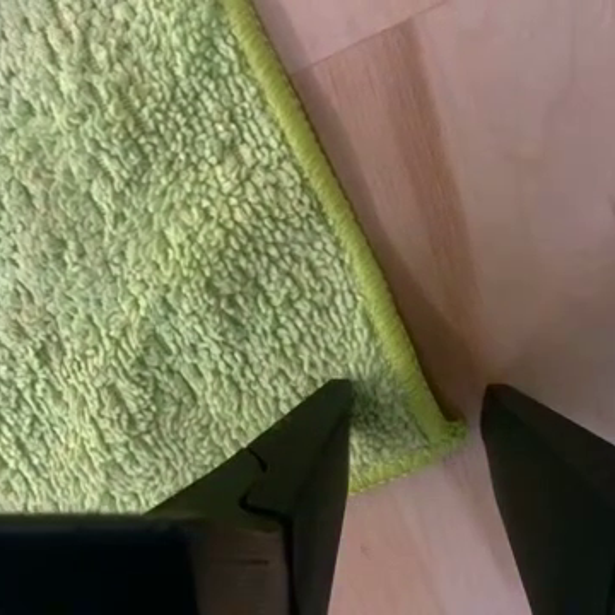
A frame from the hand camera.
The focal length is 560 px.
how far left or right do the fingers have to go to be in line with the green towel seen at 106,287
0.062 m to the left, roughly.
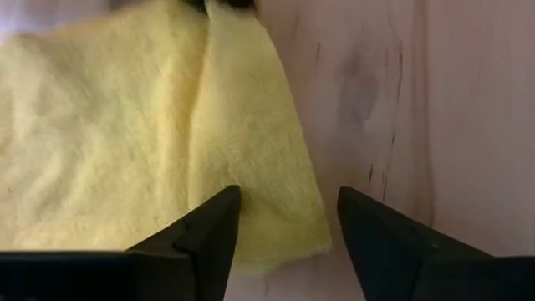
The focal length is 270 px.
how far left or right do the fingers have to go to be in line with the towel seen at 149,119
0.069 m to the left, roughly.
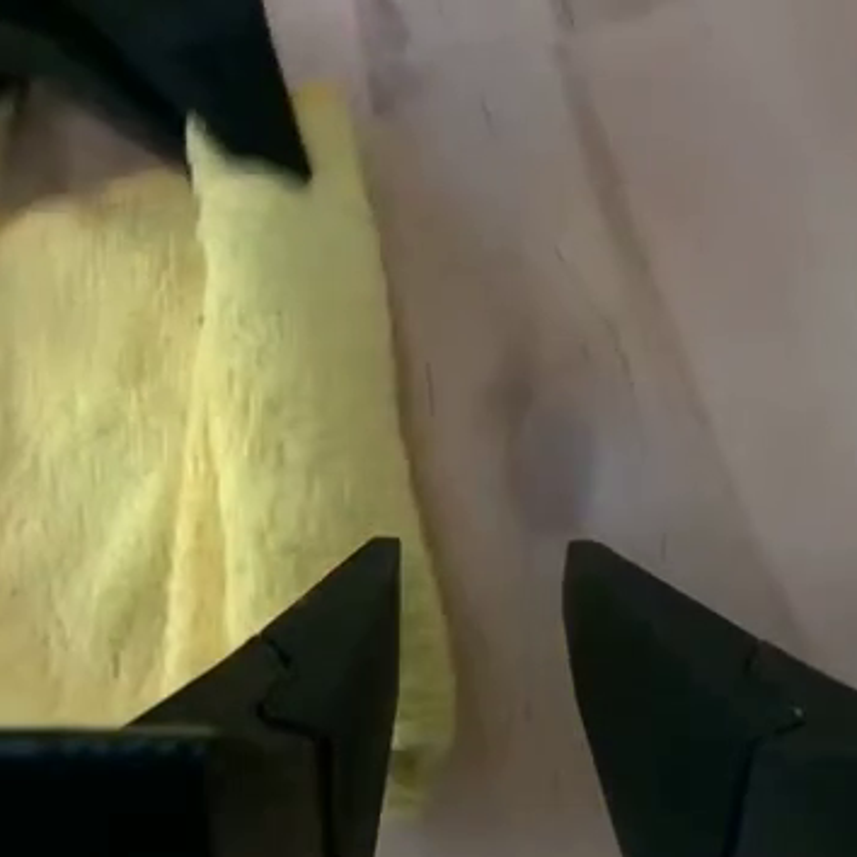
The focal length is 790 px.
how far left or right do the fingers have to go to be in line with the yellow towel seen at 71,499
0.085 m to the left, roughly.
